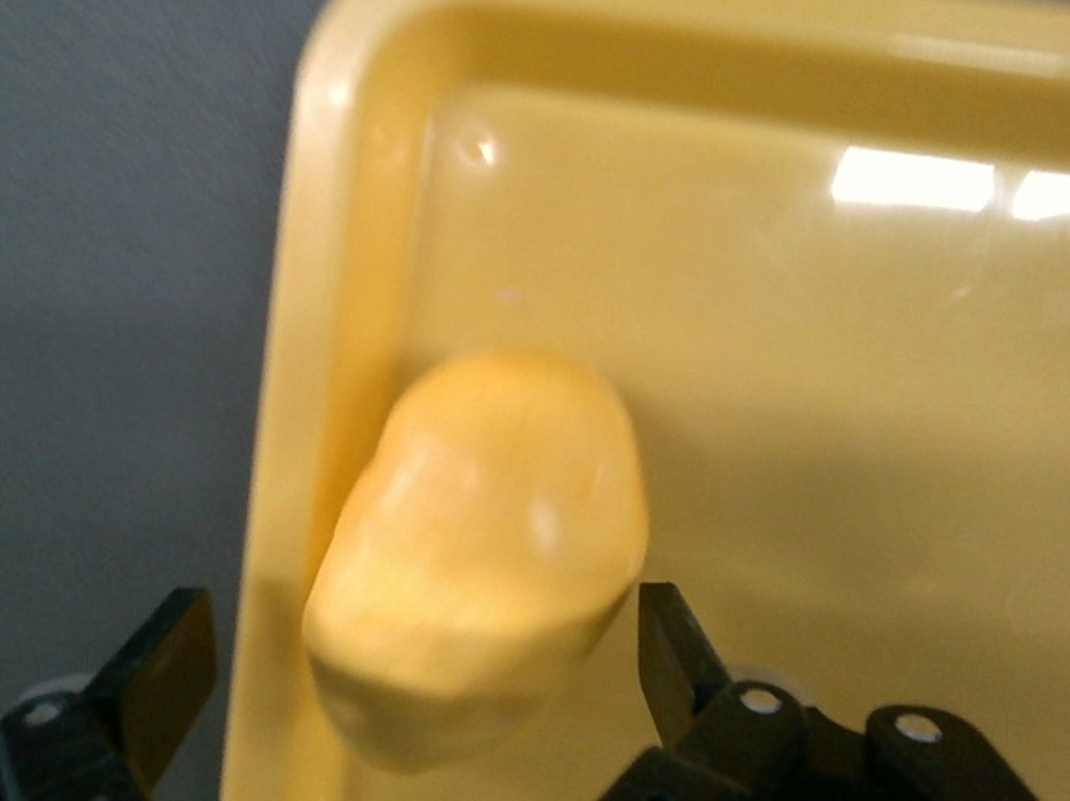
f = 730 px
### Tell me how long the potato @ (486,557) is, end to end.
9.5 cm

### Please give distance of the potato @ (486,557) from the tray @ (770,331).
9.5 cm

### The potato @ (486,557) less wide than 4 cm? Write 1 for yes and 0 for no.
0

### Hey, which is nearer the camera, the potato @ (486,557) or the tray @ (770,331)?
the potato

